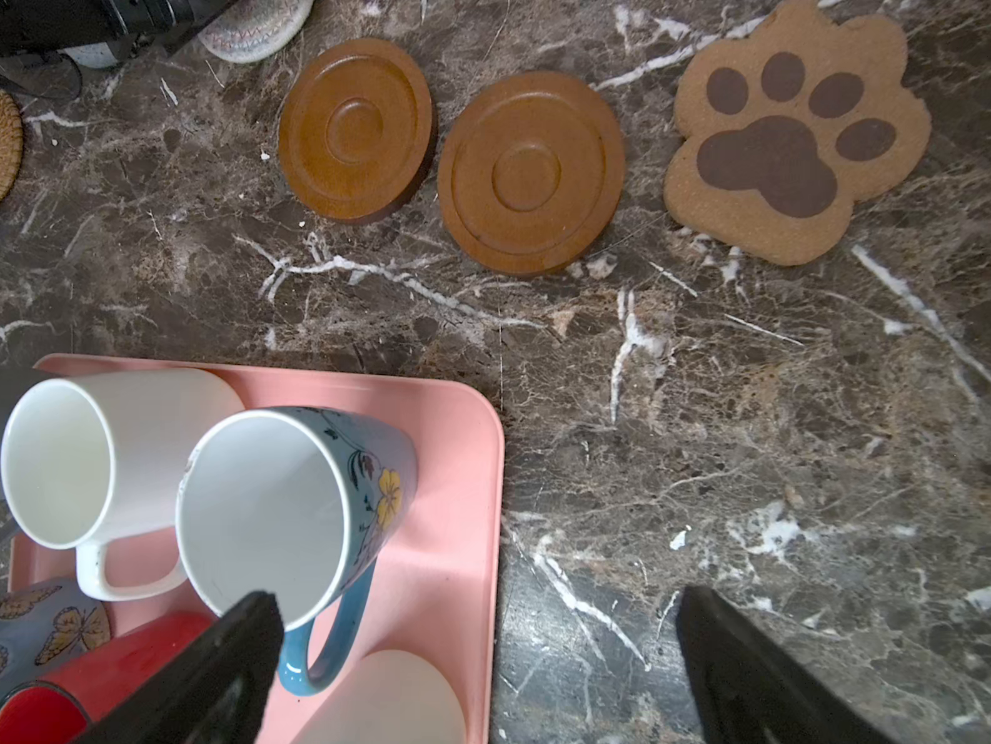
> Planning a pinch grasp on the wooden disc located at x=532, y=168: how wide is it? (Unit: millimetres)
The wooden disc located at x=532, y=168: about 109mm.
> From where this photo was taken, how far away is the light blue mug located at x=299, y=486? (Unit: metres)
0.230m.
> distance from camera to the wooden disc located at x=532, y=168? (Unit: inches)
It's 9.7in away.
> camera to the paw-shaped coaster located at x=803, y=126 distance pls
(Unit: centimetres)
It's roughly 21.5cm from the lens.
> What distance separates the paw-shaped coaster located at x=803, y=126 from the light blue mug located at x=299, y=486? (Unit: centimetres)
31.8cm or so.
